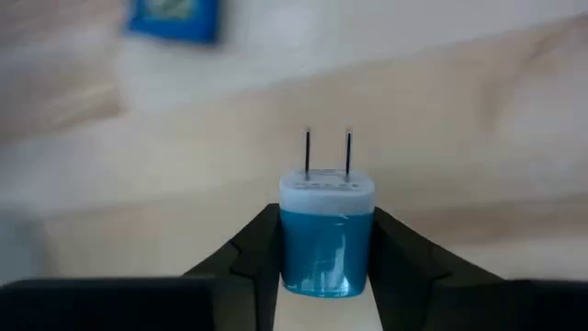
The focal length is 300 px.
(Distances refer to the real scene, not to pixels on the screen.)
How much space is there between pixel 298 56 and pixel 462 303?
110mm

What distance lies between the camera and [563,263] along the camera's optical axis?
0.127 meters

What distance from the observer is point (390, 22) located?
0.395ft

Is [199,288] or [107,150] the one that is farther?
[107,150]

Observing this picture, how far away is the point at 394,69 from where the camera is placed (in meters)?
0.124

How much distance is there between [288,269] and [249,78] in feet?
0.283

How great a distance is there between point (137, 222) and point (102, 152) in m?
0.041

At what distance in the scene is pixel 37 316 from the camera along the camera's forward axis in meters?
0.036

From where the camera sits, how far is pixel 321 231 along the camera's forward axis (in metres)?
0.082

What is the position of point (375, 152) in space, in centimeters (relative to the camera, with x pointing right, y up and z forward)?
(3.6, 0.7, 13.1)

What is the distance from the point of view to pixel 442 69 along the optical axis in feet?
0.396

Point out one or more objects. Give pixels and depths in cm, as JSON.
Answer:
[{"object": "blue-and-white plug adapter", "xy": [327, 233], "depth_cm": 8.2}]

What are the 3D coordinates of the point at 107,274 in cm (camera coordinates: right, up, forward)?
(-10.6, -6.1, 16.8)

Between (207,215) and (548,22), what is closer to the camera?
(548,22)

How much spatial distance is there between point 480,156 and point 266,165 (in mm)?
93

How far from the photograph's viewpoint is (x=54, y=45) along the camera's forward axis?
14.7 centimetres

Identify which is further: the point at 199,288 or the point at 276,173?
the point at 276,173

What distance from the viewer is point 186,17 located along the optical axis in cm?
11.9
